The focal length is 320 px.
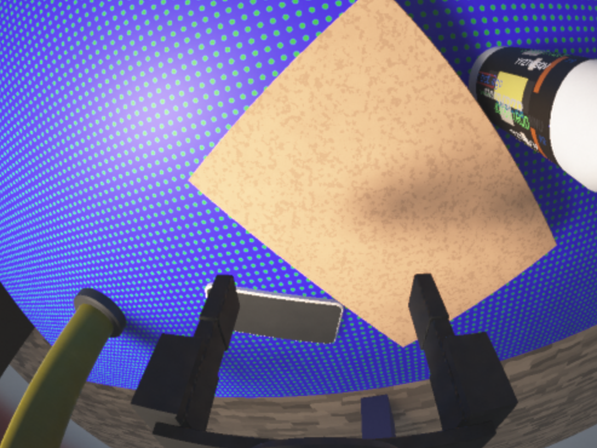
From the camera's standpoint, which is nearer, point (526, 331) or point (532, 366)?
point (526, 331)

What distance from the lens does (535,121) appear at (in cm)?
12.9

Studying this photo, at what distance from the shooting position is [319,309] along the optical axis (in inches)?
13.44

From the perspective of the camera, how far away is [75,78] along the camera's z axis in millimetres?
235

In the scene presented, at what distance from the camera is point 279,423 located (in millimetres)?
1886

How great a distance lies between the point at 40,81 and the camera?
23.8 cm

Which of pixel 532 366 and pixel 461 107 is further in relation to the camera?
pixel 532 366

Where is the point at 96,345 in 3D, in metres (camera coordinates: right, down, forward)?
(-0.275, 0.167, 0.352)

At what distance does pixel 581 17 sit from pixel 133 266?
54.0 cm

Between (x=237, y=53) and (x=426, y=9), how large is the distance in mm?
149

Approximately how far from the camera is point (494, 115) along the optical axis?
0.184 meters

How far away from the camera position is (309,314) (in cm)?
34.7

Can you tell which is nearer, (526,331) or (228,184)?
(228,184)

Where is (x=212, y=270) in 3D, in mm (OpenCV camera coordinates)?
(-94, 51, 338)

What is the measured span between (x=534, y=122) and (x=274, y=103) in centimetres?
15.3

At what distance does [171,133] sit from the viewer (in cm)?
25.9

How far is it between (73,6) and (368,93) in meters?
0.286
